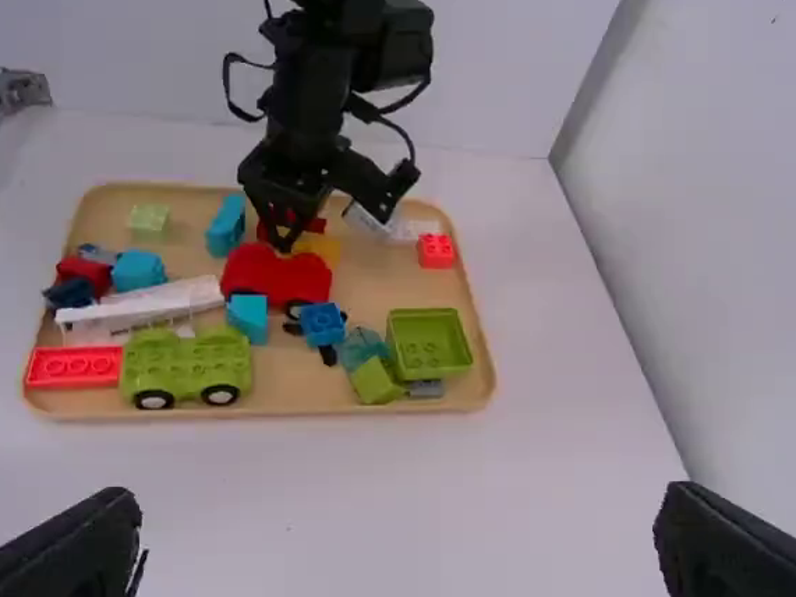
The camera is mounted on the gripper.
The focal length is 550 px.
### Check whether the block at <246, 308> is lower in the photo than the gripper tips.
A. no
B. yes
A

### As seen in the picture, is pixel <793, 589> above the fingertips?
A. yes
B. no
B

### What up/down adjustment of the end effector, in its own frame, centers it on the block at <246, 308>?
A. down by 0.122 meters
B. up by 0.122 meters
A

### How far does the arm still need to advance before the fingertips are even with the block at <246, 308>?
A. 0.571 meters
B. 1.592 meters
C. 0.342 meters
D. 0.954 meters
C

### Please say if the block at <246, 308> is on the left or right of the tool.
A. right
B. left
B

